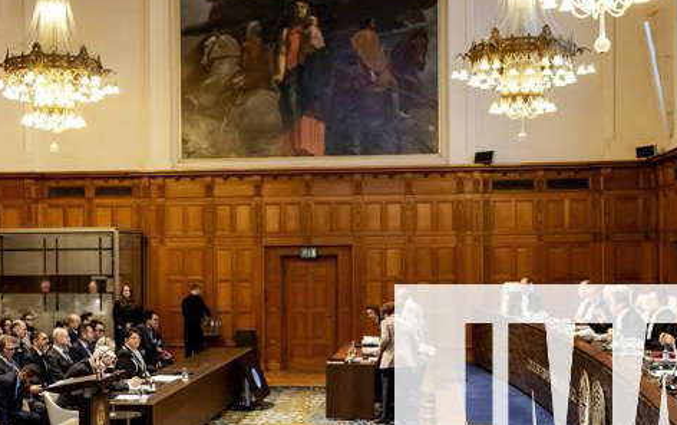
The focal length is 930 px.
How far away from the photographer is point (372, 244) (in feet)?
56.3

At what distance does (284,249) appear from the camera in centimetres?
1725

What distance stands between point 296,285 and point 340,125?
306 cm

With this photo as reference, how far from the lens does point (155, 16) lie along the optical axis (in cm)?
1727

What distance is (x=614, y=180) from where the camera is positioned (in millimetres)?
16719

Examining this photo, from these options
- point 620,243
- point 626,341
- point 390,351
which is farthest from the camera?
point 620,243

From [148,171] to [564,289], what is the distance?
7767 millimetres

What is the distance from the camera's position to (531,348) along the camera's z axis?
12771 millimetres

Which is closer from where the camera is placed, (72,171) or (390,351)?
(390,351)

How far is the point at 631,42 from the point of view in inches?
645

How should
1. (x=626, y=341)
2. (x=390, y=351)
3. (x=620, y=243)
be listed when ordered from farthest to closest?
(x=620, y=243), (x=390, y=351), (x=626, y=341)

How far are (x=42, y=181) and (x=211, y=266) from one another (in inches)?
142

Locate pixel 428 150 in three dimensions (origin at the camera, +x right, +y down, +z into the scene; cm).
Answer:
(160, -112, 1707)

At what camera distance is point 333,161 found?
56.2 feet

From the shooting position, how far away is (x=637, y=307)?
13695 mm

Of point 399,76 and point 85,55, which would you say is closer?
point 85,55

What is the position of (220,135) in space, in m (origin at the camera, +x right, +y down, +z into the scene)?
(-2.22, -1.43, 17.27)

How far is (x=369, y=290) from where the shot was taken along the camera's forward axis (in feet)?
56.1

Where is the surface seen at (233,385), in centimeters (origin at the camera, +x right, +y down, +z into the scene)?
(-148, 243, 1286)

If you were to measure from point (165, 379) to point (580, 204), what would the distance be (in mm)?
9200

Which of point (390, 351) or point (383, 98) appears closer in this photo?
point (390, 351)

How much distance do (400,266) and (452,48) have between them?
4.00m

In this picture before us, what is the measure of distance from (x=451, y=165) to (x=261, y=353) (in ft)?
16.0
